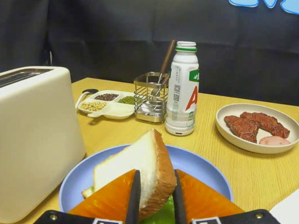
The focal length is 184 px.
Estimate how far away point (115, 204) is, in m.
0.085
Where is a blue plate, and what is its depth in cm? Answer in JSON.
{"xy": [203, 168], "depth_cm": 23.7}
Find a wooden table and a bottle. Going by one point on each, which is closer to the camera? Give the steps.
Wooden table: at (272, 177), depth ≈ 22.7 cm
Bottle: at (184, 88), depth ≈ 33.3 cm
Depths: 22.7 < 33.3
Answer: wooden table
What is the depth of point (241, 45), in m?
0.580
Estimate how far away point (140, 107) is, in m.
0.422
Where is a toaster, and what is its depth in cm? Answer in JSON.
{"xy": [4, 137], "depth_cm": 11.6}
